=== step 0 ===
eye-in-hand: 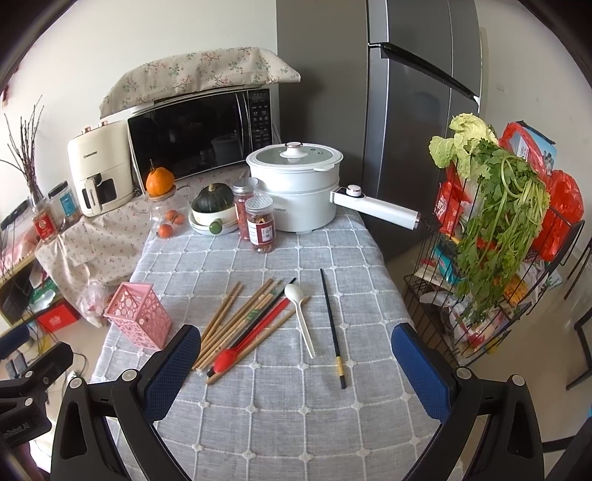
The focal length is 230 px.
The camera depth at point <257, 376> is 12 in.
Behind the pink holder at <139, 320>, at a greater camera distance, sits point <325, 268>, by 8 in.
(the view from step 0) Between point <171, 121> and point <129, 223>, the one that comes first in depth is point <171, 121>.
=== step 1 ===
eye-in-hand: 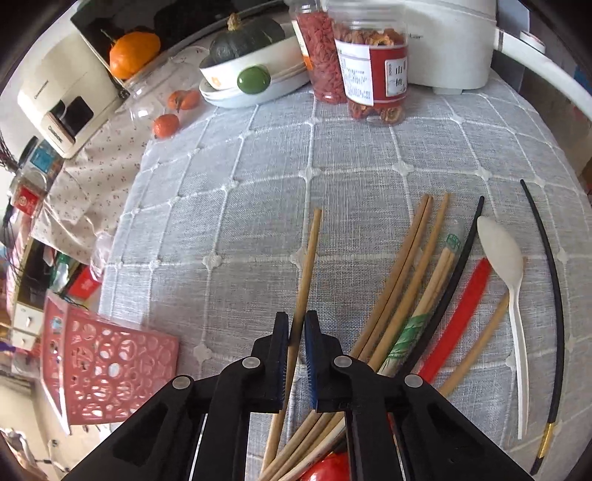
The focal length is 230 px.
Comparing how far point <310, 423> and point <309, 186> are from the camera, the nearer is point <310, 423>.
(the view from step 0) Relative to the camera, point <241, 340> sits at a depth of 13 in.
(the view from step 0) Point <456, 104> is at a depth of 23 in.
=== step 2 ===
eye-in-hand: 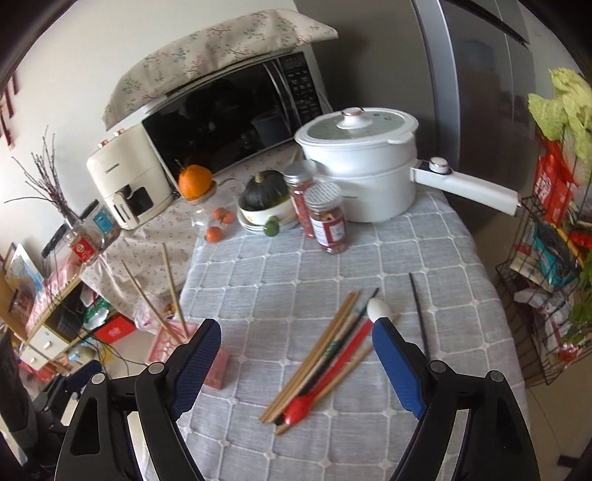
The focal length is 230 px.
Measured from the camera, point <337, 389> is 10 in away.
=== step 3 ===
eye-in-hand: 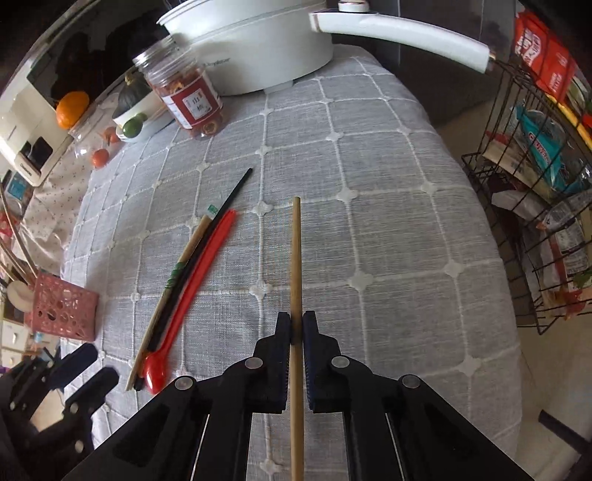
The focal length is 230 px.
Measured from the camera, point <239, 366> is 3 in away.
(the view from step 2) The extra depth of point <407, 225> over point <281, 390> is 5 in.
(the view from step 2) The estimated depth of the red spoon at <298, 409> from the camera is 9 in.
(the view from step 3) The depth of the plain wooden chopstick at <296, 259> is 5 in.
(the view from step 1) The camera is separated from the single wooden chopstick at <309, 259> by 5 in.
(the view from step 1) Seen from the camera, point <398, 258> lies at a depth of 5 in.
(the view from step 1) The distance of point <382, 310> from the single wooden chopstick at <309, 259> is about 2 in.
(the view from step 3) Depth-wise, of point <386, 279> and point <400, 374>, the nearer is point <400, 374>.
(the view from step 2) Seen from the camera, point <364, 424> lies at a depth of 8 in.
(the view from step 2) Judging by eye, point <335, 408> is 9 in from the camera.
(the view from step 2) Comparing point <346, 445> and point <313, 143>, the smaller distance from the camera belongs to point <346, 445>.
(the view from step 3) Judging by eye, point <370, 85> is 8 in from the camera.
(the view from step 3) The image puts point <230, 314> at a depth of 6 in.
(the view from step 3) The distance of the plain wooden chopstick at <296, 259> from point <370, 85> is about 10 in.
